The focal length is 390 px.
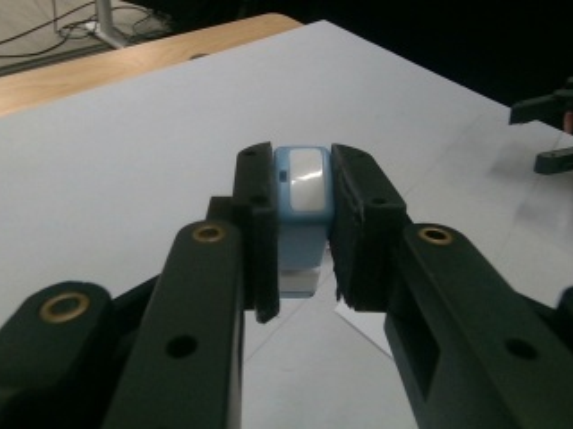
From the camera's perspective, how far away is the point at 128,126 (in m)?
0.342

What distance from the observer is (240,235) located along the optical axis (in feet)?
0.262

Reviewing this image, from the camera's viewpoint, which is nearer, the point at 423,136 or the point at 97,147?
the point at 97,147

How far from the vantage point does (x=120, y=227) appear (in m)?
0.265

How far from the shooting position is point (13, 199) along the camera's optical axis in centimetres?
26.2

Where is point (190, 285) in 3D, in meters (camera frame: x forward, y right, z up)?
(0.065, -0.016, -0.012)

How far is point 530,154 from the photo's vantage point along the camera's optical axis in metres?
0.466

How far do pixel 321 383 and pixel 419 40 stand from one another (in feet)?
2.804

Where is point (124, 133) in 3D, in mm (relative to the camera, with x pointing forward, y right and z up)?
(335, -142, 71)

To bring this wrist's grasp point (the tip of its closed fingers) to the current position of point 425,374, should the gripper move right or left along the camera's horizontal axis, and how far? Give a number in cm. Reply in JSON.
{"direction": "right", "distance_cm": 2.4}

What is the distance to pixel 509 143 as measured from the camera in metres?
0.473

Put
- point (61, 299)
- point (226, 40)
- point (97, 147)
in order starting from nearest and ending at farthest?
point (61, 299), point (97, 147), point (226, 40)

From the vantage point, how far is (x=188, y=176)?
315mm

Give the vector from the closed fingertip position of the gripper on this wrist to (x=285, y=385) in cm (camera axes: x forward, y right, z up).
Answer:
(10.8, -0.2, -10.0)

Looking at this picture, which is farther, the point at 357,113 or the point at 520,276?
the point at 357,113

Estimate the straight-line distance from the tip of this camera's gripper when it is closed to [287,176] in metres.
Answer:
0.006

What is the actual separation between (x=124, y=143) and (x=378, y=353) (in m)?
0.257

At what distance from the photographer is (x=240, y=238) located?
79 millimetres

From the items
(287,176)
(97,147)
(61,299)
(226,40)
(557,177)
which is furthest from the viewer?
(226,40)

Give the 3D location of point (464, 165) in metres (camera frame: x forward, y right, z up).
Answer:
(0.417, 0.189, 0.052)

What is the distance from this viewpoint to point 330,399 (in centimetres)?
21.6

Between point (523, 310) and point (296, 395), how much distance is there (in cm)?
17.8

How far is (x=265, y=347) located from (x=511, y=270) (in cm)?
21.6

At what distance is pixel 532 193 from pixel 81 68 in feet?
1.656

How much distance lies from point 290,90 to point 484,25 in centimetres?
57.4

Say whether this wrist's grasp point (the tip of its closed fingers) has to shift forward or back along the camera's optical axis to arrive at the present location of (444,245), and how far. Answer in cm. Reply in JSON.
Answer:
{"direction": "back", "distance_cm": 3.1}

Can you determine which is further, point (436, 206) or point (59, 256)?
point (436, 206)
